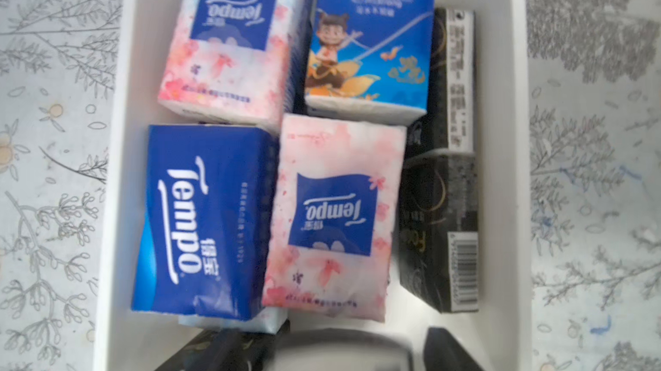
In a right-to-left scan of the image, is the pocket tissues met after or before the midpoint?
after
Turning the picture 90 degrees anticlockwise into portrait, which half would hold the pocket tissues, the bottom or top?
bottom
